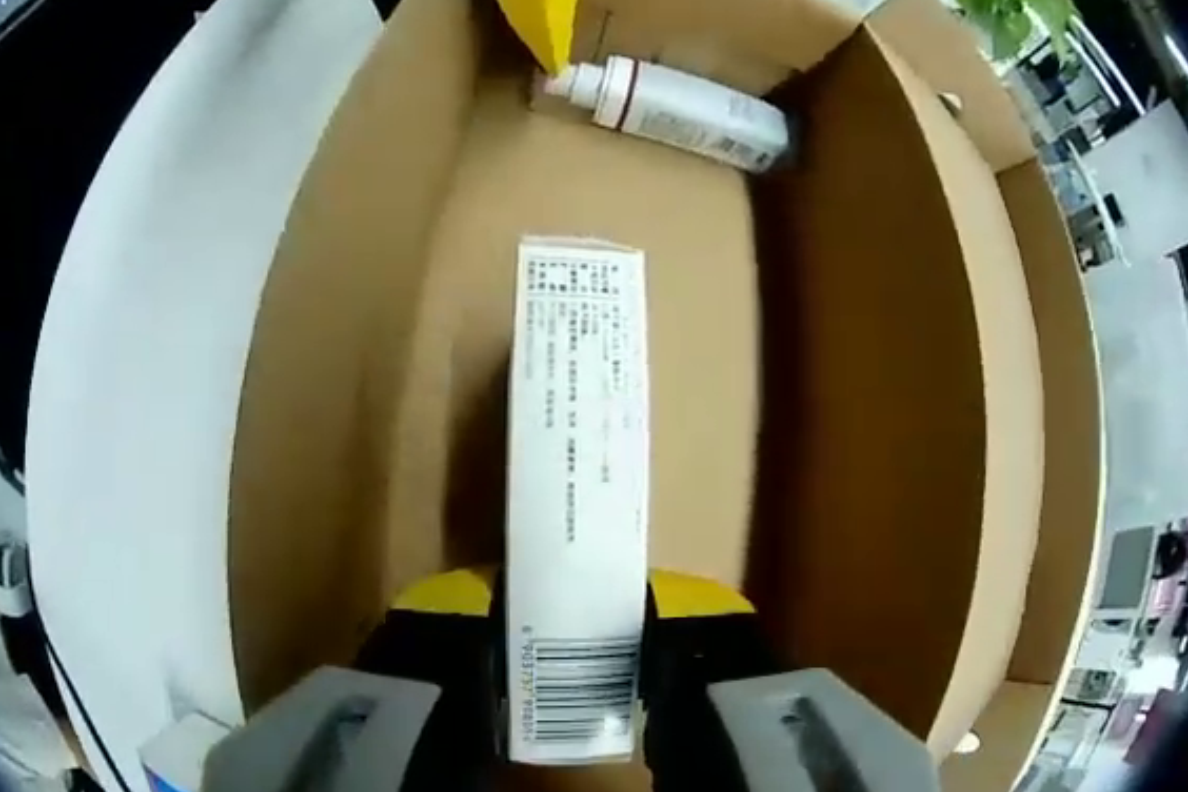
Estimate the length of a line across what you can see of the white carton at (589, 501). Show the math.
Real span ≈ 2.6 cm
Endpoints: (509, 500), (646, 503)
Span in pixels = √((646 - 509)² + (503 - 500)²) = 137 px
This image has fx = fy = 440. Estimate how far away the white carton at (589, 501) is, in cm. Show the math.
Depth = focal length × real span / span in pixels = 440 × 2.6 / 137 = 8.4 cm
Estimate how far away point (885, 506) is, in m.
0.101
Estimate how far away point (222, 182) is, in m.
0.153
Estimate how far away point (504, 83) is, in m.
0.174
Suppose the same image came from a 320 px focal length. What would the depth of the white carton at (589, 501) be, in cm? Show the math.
Depth = focal length × real span / span in pixels = 320 × 2.6 / 137 = 6.1 cm
